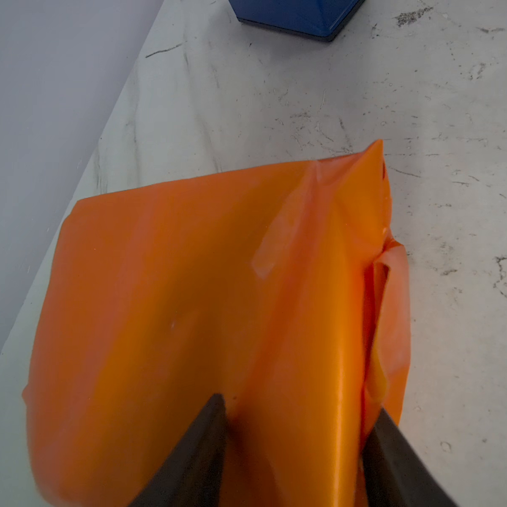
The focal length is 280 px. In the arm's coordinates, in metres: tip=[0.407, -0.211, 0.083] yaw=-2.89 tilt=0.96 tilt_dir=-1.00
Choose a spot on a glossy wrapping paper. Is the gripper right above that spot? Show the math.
Glossy wrapping paper: pixel (230, 284)
Where the gripper would land: (295, 412)
Gap right in the picture ≈ -0.022 m
Gap up in the picture ≈ 0.042 m
Picture right, in the arm's axes = (cos(yaw), sin(yaw)) = (cos(-2.89), sin(-2.89)) = (-0.969, -0.249)
Picture up, in the arm's axes = (-sin(yaw), cos(yaw)) = (0.249, -0.969)
Move = gap right × picture right + gap up × picture up = -0.022 × (-0.969, -0.249) + 0.042 × (0.249, -0.969) = (0.032, -0.035) m
Goal = tip + move = (0.407, -0.211) + (0.032, -0.035) = (0.439, -0.246) m
Length of the move = √(0.032² + (-0.035)²) = 0.047 m
Lined up (within 0.02 m)? 0.047 ≥ 0.02, so no
